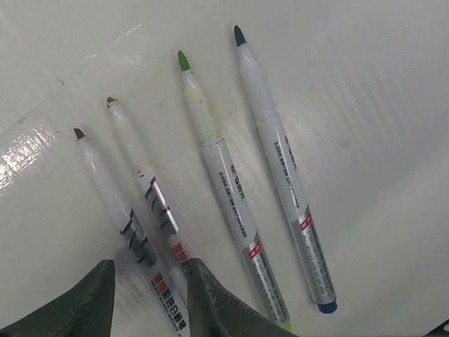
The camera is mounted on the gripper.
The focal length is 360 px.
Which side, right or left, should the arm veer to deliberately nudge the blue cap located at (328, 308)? Right
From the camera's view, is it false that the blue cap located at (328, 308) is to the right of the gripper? No
